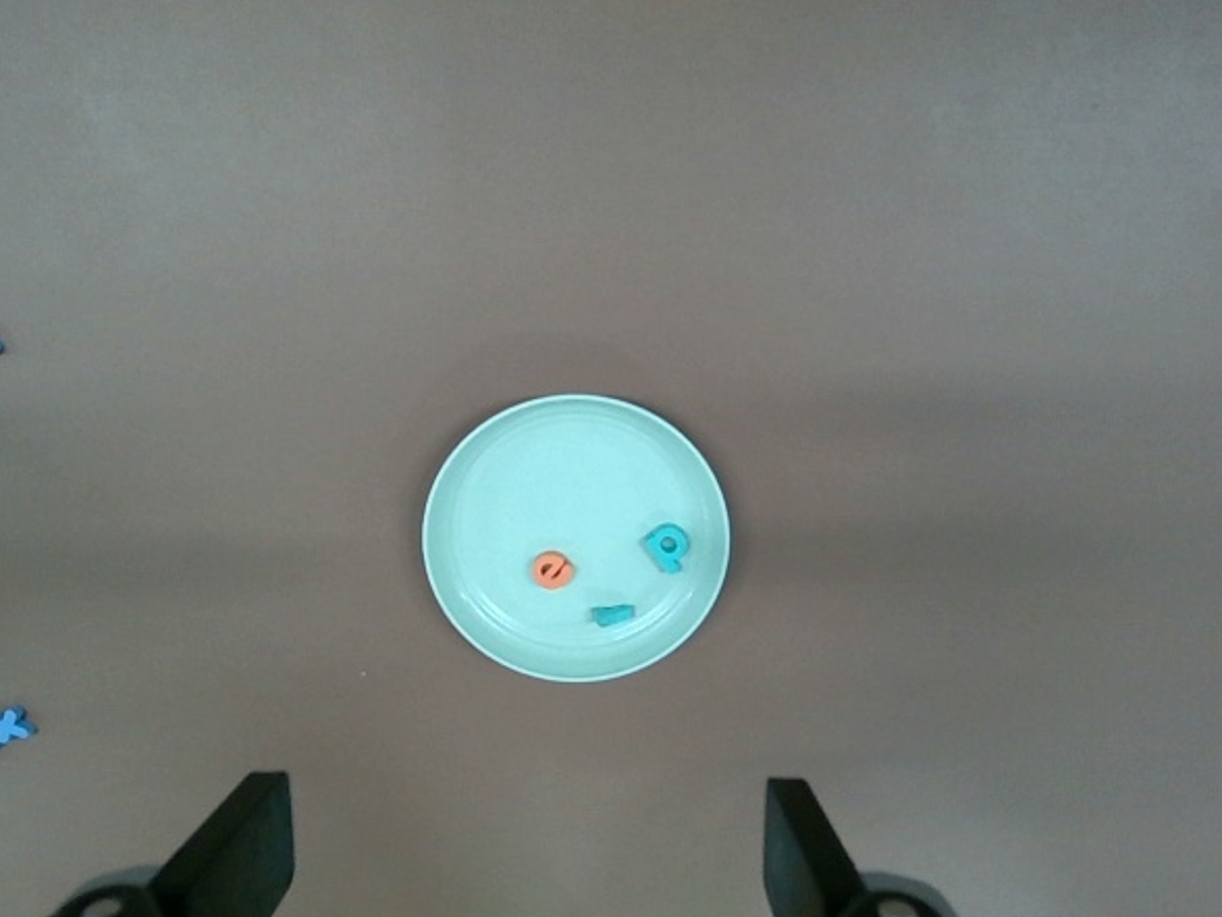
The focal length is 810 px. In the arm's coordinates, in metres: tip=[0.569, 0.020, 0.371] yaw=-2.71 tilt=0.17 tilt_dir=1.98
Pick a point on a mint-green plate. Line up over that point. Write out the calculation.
Mint-green plate: pixel (572, 477)
Spot straight below the gripper: (568, 432)
Gap right in the picture ~ 0.002 m
Gap up in the picture ~ -0.031 m
Picture right, in the arm's axes = (cos(yaw), sin(yaw)) = (cos(-2.71), sin(-2.71)) = (-0.908, -0.418)
Picture up, in the arm's axes = (-sin(yaw), cos(yaw)) = (0.418, -0.908)
Move = gap right * picture right + gap up * picture up = 0.002 * (-0.908, -0.418) + (-0.031) * (0.418, -0.908) = (-0.015, 0.027) m
New position = tip + move = (0.569, 0.020) + (-0.015, 0.027) = (0.554, 0.047) m
Distance to move = sqrt((-0.015)**2 + 0.027**2) = 0.031 m
Lined up to begin with (within 0.02 m)? 0.031 >= 0.02, so no
